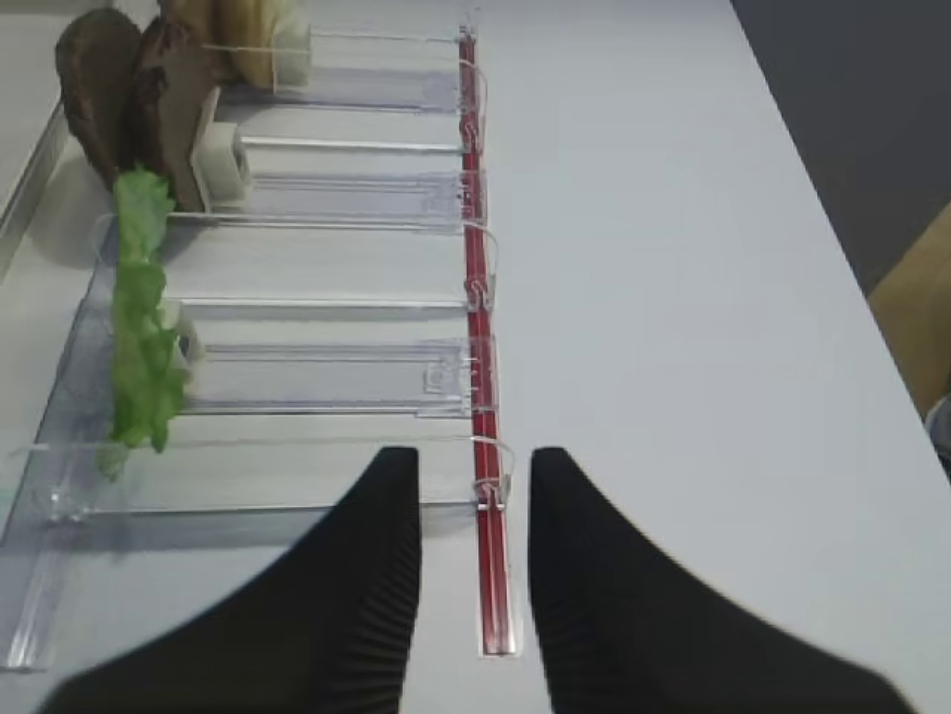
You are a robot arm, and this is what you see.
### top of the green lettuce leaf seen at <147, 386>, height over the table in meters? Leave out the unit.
0.107

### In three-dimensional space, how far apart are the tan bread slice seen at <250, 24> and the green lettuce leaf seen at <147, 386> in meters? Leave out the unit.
0.239

